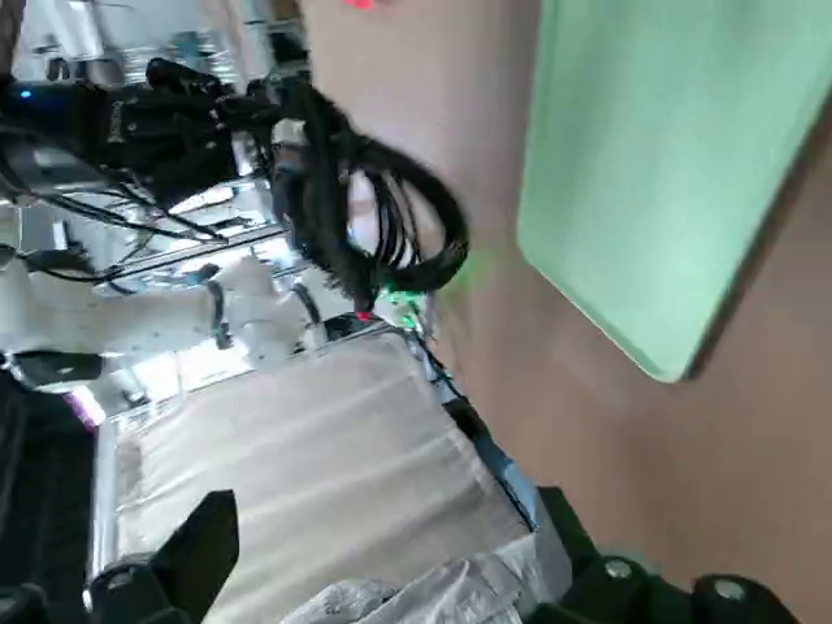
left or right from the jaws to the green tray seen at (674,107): right
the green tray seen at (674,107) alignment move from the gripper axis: 20.0 cm right, 18.3 cm up
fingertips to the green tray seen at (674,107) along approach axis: 24.2 cm
